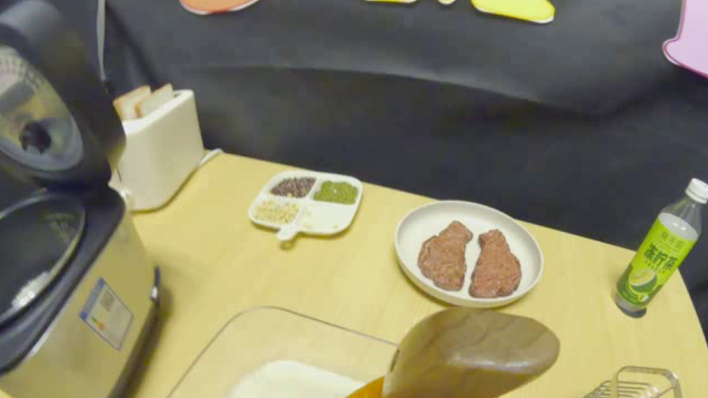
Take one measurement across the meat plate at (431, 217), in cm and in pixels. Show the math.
Physical size ≈ 20.4 cm
Edges: (396, 254), (542, 254)
Size in pixels = 542 - 396 = 146 px
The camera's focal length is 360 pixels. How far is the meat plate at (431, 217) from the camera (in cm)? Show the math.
Distance from the camera = focal length * physical size / size in pixels = 360 * 20.4 / 146 = 50.3 cm
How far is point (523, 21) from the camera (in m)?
0.497
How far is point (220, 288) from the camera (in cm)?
38.7
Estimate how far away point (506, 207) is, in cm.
72.7
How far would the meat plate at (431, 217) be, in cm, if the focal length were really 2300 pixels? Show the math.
Distance from the camera = focal length * physical size / size in pixels = 2300 * 20.4 / 146 = 321.4 cm
